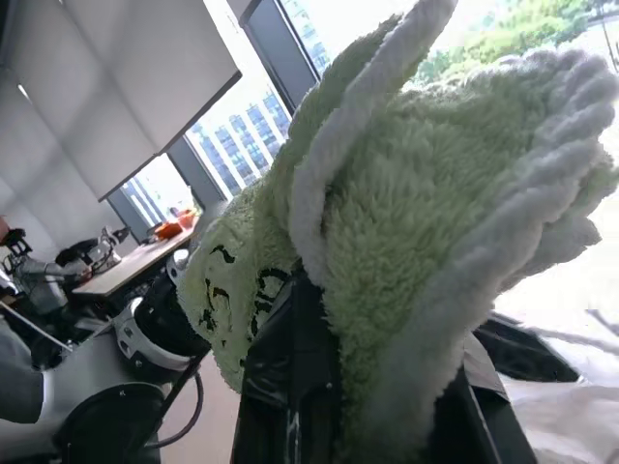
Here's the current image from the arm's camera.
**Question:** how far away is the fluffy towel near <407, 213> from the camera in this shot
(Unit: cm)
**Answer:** 6.2 cm

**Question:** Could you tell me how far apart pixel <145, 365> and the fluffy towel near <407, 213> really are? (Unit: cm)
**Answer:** 26.8 cm

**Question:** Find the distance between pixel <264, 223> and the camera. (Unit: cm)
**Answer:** 10.0 cm

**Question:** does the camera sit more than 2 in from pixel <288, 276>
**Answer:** yes

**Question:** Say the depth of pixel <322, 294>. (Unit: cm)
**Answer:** 6.9 cm

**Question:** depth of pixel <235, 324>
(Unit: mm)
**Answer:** 116 mm

